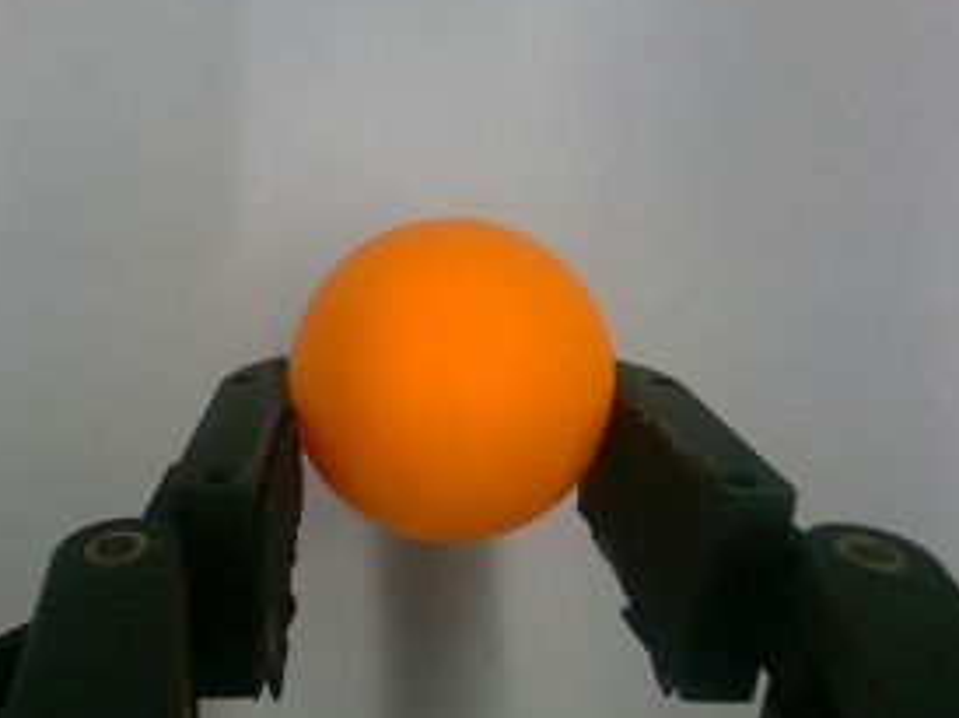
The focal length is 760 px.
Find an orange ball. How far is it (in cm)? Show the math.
Position in the image: (453, 362)
Edge pixels: (310, 308), (592, 449)
Span in pixels = sqrt((592 - 310)^2 + (449 - 308)^2) = 315 px
True span ≈ 3.4 cm
Distance from the camera = focal length * true span / span in pixels = 760 * 3.4 / 315 = 8.2 cm
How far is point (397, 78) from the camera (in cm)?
15.1
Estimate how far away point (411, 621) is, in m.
0.143
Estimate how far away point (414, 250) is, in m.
0.084
